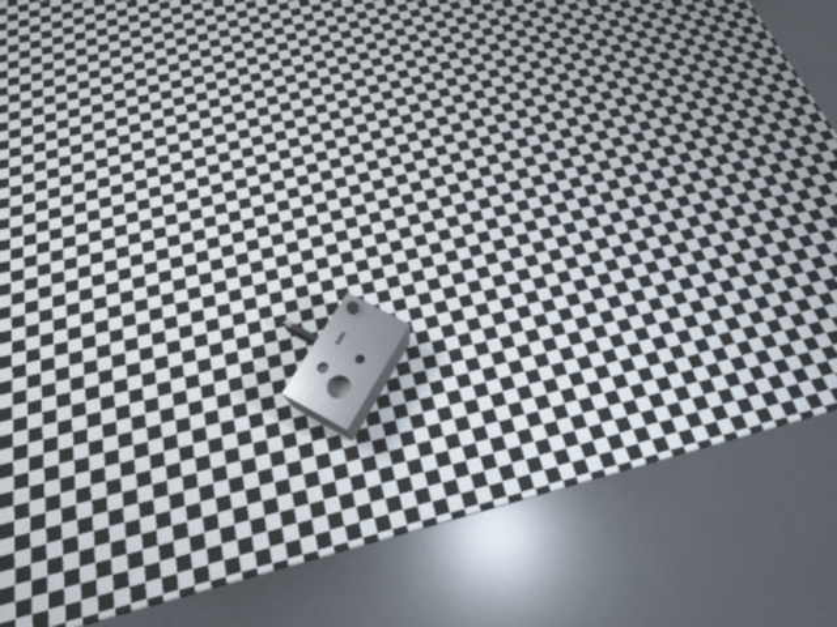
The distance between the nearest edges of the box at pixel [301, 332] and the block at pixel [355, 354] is 0.3 inches.
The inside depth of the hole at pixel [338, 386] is 0.8 inches.
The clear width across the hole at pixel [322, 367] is 0.6 inches.
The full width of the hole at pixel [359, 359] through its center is 0.5 inches.
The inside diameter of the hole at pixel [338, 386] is 1.1 inches.
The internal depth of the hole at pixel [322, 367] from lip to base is 0.5 inches.
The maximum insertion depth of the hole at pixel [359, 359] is 0.6 inches.
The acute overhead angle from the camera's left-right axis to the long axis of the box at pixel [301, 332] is 30 degrees.
